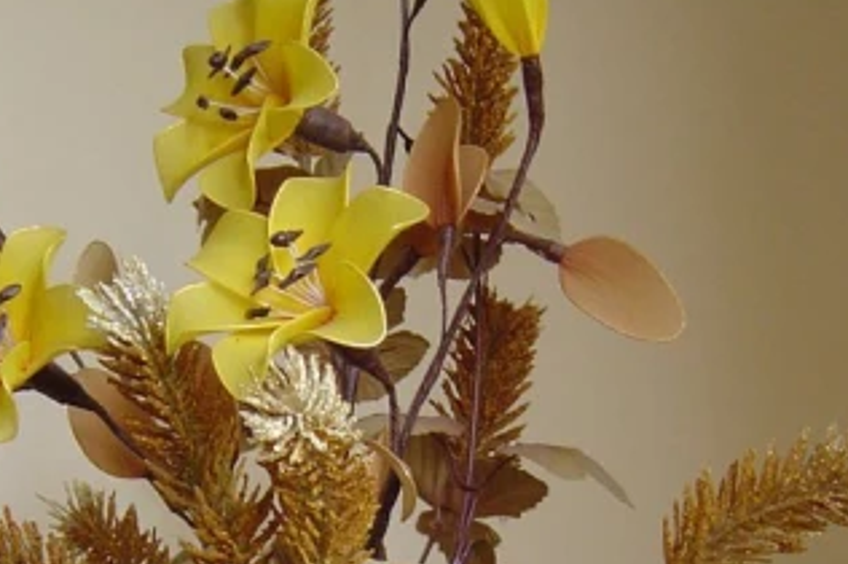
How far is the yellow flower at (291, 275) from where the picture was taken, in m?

Somewhere near 1.097 m.

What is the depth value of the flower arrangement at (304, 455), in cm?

104.6 cm or so.

